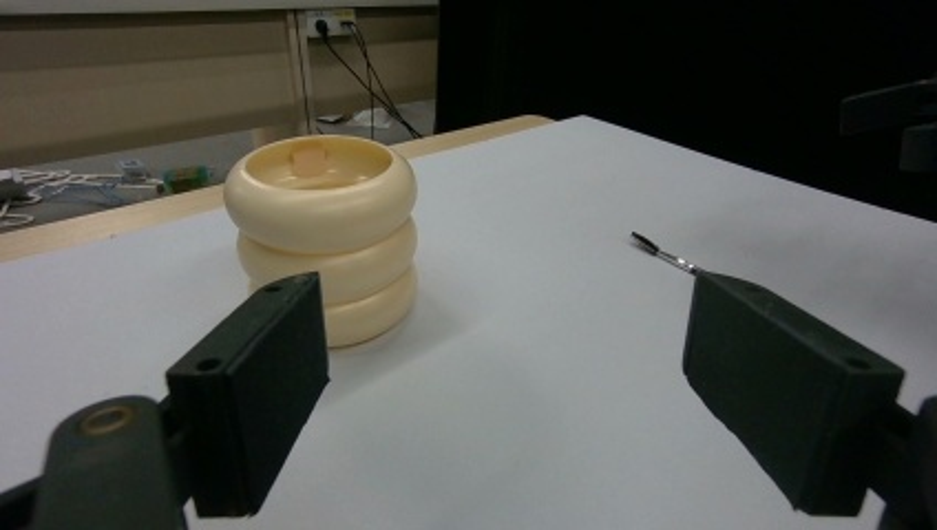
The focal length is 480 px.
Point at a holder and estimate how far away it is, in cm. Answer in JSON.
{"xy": [321, 230], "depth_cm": 23.2}
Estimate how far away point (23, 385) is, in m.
0.244
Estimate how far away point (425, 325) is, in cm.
30.4
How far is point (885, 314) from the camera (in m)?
0.341
